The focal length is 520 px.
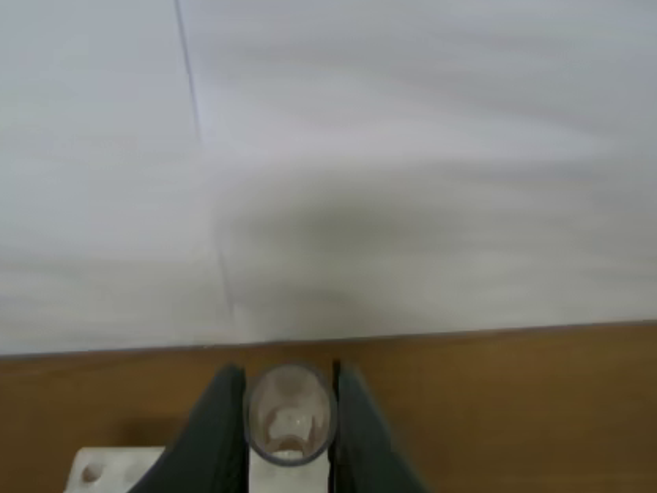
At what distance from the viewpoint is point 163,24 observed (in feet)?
0.883

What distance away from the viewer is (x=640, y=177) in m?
0.379

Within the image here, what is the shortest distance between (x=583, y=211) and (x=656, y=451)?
21.3 centimetres

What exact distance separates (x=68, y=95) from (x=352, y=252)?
0.764ft

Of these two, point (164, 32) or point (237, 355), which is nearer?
point (164, 32)

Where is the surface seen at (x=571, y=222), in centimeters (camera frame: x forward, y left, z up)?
(41.2, -18.7, 1.9)

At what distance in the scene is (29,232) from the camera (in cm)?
37.2

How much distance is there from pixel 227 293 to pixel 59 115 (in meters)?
0.203

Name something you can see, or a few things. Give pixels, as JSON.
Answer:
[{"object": "test tube", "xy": [289, 410]}]

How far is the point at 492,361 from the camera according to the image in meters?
0.496

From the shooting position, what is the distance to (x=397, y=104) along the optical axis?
317 mm

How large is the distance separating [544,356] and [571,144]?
231mm

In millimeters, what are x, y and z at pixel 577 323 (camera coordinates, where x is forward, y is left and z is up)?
(524, -243, -76)

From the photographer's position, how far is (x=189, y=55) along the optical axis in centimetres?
28.3

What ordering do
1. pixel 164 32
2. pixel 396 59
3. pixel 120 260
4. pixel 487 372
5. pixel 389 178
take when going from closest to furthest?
1. pixel 164 32
2. pixel 396 59
3. pixel 389 178
4. pixel 120 260
5. pixel 487 372

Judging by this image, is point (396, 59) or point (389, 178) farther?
point (389, 178)

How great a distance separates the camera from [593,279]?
47.0 cm

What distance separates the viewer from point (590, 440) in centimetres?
44.8
